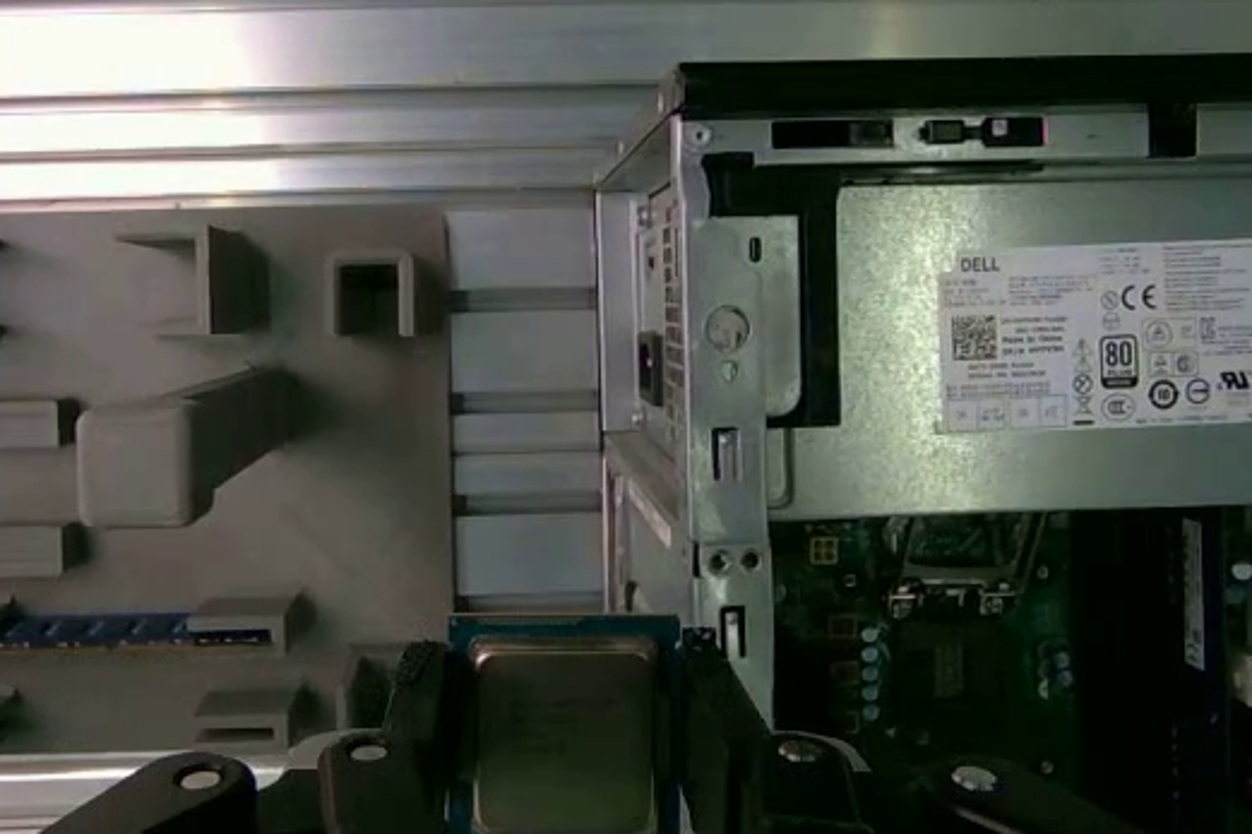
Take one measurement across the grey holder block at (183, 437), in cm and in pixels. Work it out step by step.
Real size ≈ 2.9 cm
Endpoints: (173, 395), (202, 512)
Size in the image = √((202 - 173)² + (512 - 395)²) = 121 px
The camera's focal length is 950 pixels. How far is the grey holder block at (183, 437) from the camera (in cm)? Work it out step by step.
Distance = focal length · real size / size in the image = 950 · 2.9 / 121 = 22.8 cm
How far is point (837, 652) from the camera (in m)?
0.354
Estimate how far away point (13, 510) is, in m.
0.361
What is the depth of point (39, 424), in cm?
35.3
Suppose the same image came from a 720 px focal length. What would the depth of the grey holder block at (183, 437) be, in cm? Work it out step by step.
Distance = focal length · real size / size in the image = 720 · 2.9 / 121 = 17.3 cm
